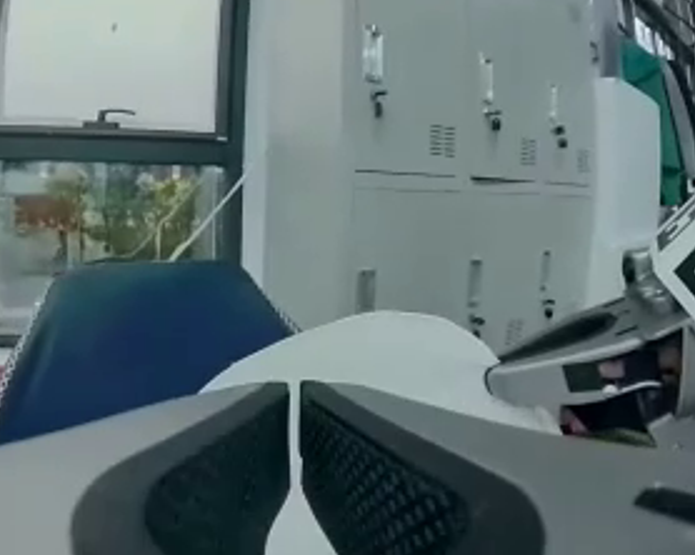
range to the spot at (371, 453): 8.3 cm
range to the spot at (591, 108): 104.8 cm
range to the spot at (426, 66): 69.1 cm
range to the spot at (476, 298): 89.8 cm
range to the spot at (546, 1): 86.2 cm
range to the spot at (86, 63): 93.3 cm
the spot at (636, 226) distance from viewpoint: 121.4 cm
true distance the spot at (636, 226) to the spot at (371, 453): 154.1 cm
